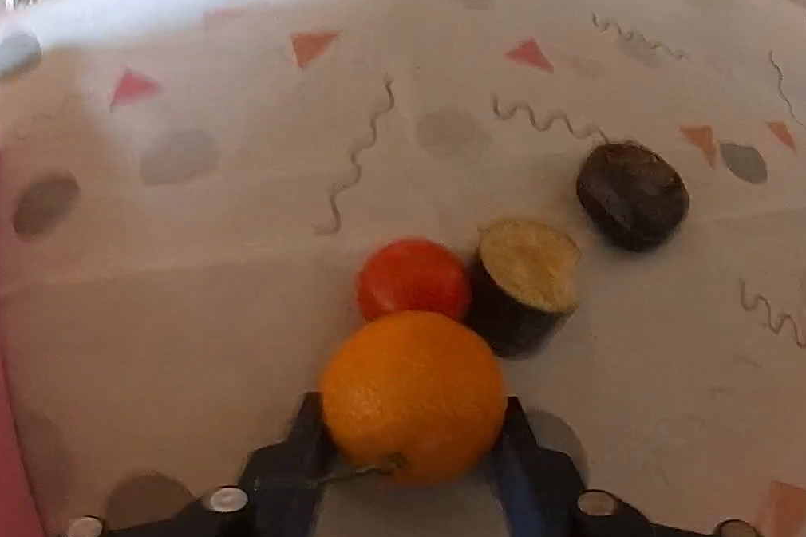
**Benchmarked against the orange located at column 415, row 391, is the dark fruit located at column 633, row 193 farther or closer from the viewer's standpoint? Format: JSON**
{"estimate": "farther"}

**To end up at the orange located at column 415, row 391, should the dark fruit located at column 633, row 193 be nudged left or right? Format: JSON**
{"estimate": "left"}

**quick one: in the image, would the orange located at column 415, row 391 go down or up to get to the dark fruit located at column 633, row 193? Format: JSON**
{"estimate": "up"}

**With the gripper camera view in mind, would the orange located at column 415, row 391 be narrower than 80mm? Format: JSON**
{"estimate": true}

